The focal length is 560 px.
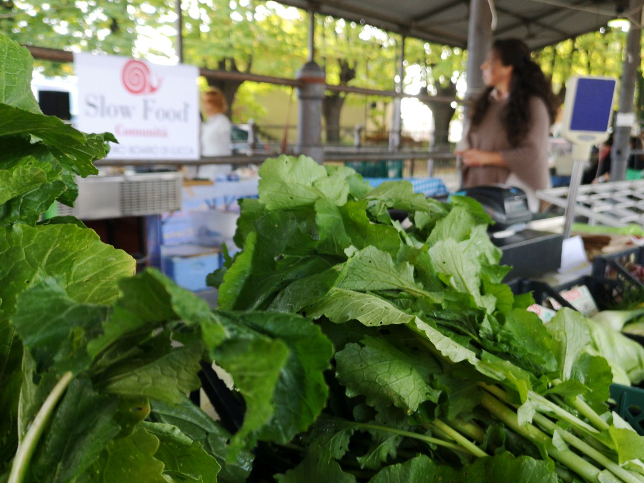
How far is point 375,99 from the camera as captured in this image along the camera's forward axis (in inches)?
664

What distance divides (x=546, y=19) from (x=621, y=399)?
9.84 metres

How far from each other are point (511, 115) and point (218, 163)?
179 cm

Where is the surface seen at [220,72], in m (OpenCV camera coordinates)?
(-0.52, -0.87, 2.87)

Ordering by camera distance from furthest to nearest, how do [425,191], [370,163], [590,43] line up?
[590,43], [370,163], [425,191]

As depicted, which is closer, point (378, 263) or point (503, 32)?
point (378, 263)

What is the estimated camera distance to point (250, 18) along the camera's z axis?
912 cm

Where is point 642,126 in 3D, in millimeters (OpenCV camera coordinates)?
(8783, -3139, 15155)

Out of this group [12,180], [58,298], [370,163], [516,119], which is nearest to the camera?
[58,298]

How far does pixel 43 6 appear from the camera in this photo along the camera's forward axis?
19.8ft

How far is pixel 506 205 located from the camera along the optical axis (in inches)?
91.3

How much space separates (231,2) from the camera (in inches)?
338

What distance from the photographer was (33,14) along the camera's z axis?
6.07 meters

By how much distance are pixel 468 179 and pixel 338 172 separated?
2809 mm

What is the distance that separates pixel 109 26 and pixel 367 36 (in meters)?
7.30

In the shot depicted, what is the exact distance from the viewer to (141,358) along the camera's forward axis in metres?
0.59

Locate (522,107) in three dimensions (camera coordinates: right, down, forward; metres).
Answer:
(1.21, -0.81, 3.34)

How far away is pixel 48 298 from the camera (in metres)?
0.49

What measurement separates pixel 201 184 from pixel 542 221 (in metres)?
2.22

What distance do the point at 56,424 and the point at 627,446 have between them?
34.8 inches

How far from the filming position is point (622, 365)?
5.34 ft

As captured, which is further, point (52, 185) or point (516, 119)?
point (516, 119)

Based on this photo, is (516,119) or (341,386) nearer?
(341,386)
